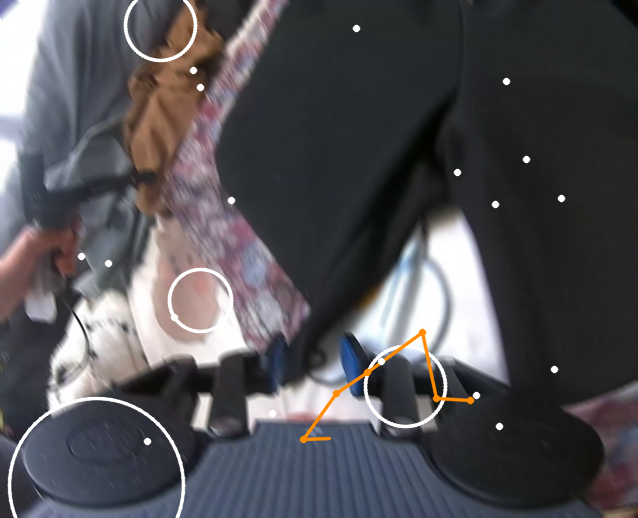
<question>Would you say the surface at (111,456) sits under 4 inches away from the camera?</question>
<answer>yes</answer>
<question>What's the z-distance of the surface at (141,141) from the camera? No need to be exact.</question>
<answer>17 inches</answer>
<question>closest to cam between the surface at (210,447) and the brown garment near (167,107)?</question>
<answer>the surface at (210,447)</answer>
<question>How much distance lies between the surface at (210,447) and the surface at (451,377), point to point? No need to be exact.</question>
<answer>3 inches</answer>
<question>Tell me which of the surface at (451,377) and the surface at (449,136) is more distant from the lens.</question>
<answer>the surface at (449,136)</answer>
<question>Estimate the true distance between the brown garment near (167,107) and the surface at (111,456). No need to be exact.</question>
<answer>20 inches</answer>
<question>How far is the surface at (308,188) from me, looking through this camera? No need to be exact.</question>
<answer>8 inches</answer>
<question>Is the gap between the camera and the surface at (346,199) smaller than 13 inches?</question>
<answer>yes</answer>
